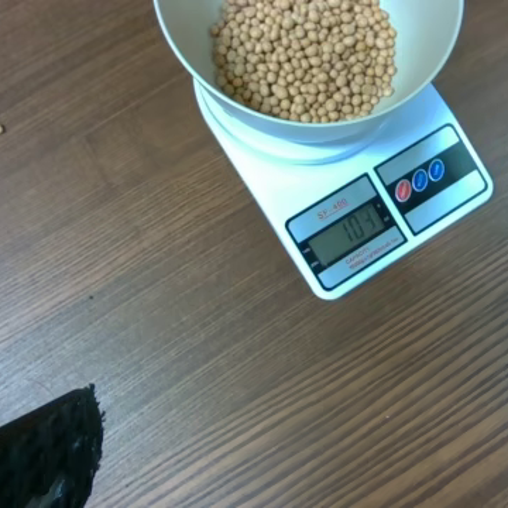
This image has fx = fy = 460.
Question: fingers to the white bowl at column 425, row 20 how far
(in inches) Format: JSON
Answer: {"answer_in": 10.4}

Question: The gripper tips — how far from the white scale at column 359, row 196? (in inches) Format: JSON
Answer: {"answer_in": 9.2}

